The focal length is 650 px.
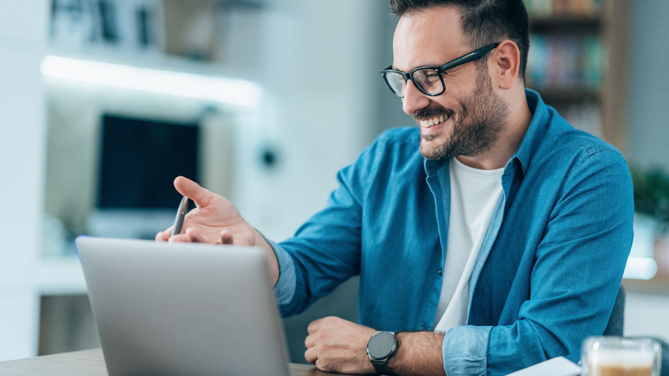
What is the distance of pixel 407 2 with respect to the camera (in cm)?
137

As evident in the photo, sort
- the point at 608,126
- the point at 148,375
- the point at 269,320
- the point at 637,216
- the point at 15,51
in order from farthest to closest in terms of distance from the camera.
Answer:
the point at 608,126 > the point at 637,216 > the point at 15,51 > the point at 148,375 > the point at 269,320

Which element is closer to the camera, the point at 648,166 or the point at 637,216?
the point at 637,216

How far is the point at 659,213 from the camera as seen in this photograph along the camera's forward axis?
271 cm

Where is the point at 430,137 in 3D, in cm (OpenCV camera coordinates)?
(20, -11, 138)

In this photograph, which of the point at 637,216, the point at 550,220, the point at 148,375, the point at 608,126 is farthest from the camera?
the point at 608,126

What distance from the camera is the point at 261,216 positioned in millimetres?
3607

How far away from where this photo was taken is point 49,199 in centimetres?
288

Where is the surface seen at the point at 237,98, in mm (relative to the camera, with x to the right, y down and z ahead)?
(-533, -494, 3561)

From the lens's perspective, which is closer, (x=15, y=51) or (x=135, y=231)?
(x=15, y=51)

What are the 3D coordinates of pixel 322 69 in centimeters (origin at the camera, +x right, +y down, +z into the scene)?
(-7, -66, 362)

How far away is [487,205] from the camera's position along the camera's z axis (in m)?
1.38

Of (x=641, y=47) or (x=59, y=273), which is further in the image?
(x=641, y=47)

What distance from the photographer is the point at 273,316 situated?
744 mm

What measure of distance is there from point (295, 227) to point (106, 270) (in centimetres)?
279

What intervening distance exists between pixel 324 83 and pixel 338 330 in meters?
2.67

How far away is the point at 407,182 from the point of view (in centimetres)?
147

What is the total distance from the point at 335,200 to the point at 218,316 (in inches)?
31.9

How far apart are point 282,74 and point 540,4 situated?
4.61 ft

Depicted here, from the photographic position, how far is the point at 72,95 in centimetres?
299

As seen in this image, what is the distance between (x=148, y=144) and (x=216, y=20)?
2.50 ft

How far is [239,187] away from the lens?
3611mm

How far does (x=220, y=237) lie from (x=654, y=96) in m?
3.02
